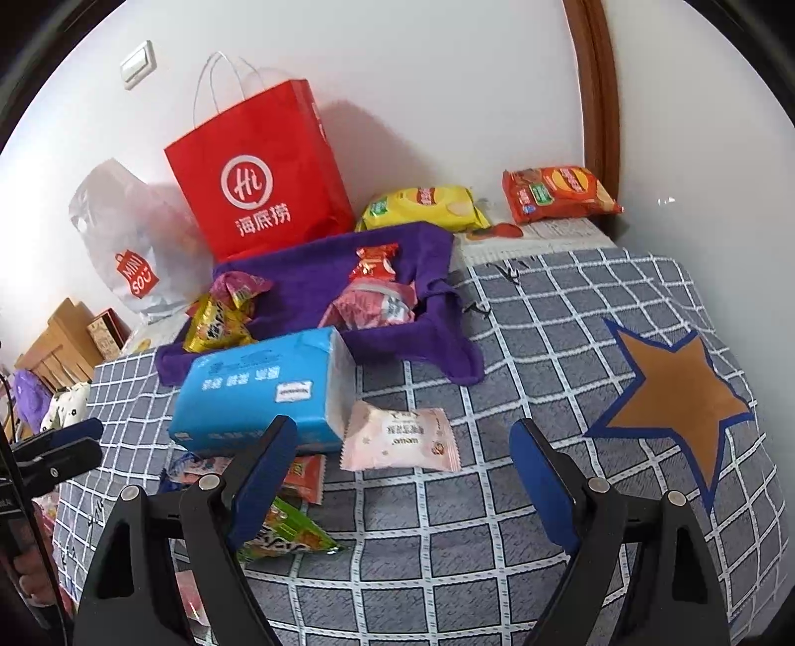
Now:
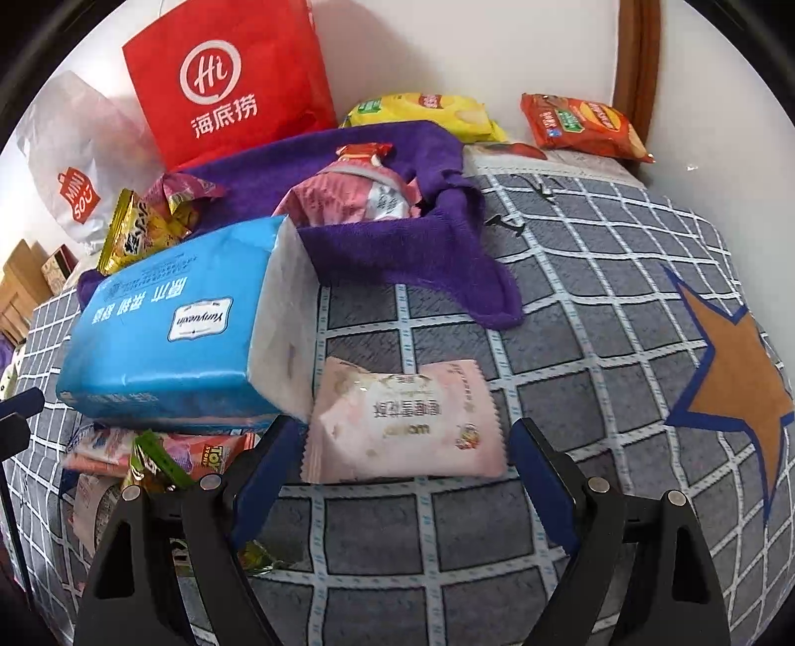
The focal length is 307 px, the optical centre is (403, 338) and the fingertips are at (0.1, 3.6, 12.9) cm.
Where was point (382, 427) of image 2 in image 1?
[392, 438]
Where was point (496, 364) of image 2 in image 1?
[464, 407]
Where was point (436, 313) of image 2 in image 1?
[428, 378]
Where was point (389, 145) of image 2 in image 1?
[396, 245]
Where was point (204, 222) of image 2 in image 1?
[260, 311]
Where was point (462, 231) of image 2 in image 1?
[441, 329]
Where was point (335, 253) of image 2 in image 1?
[364, 346]
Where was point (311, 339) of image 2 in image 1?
[353, 397]
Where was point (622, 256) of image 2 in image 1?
[567, 319]
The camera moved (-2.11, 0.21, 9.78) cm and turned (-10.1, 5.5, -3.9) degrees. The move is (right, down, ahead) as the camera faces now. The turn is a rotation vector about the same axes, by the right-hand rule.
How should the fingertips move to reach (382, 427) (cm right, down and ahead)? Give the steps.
In image 1: (392, 438)
Lens distortion: too large to triangulate
Depth by eye ≈ 10.9 cm
Right of the camera ≈ -0.8 cm
Down from the camera ≈ 3.3 cm
From the fingertips = (right, down, depth) - fingertips = (-0.8, 3.3, 10.9) - (0.1, 3.6, 12.9) = (-0.9, -0.3, -2.0) cm
Between the fingers? yes
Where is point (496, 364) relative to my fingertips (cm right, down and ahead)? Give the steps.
In image 1: (464, 407)
Lens distortion: small
With the camera's turn undone = (464, 407) rotated by (10.1, -5.5, 3.9) degrees = (430, 354)
Shift in x = 430 - 496 = -66 px
Pixels from centre = 430 - 403 = 27 px
Depth = (focal length · move right - pixels from centre · move ahead) / shift = (307 · (-2.11) - 27 · 9.78) / (-66) = (-647.77 - 264.06) / (-66) = -911.83 / (-66) = 13.8 cm
Right of the camera = (x - centre x) · depth / focal length = (496 - 403) · 13.8 / 307 = 4.2 cm
Down from the camera = (y - centre y) · depth / focal length = (364 - 338) · 13.8 / 307 = 1.2 cm
From the fingertips = (right, down, depth) - fingertips = (4.2, 1.2, 13.8) - (0.1, 3.6, 12.9) = (4.1, -2.4, 0.9) cm
Between the fingers? no
